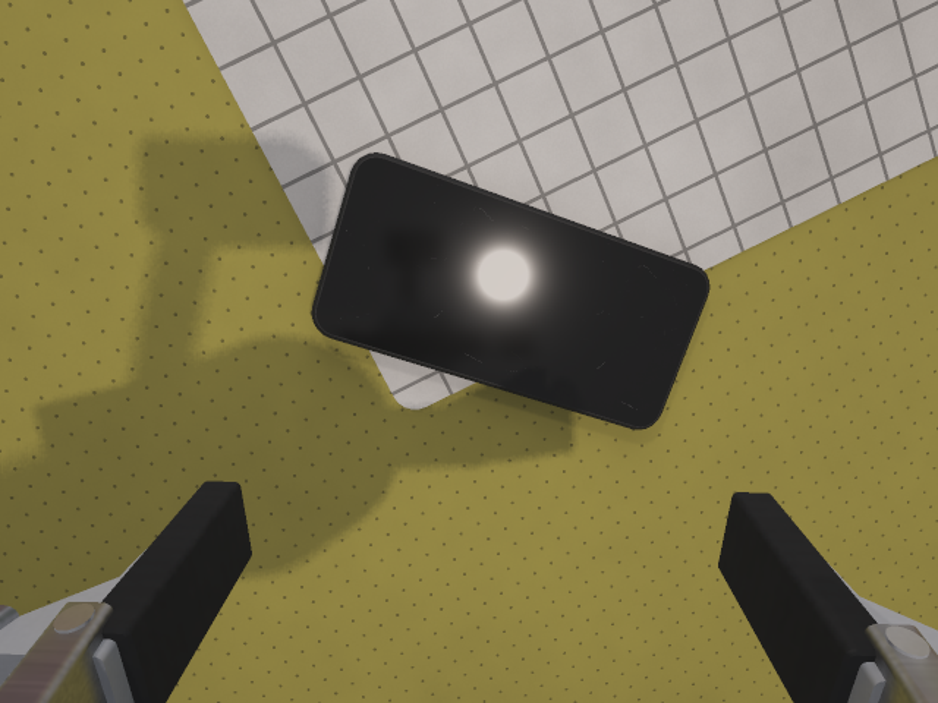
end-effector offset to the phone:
0.8 cm to the right / 1.9 cm up / 11.3 cm forward
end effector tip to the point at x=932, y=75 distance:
25.6 cm
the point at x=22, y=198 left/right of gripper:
Left
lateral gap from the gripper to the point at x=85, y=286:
14.8 cm to the left
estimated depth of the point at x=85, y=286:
20.0 cm
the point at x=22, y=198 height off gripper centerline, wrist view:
5.4 cm up
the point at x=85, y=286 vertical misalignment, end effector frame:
2.3 cm up
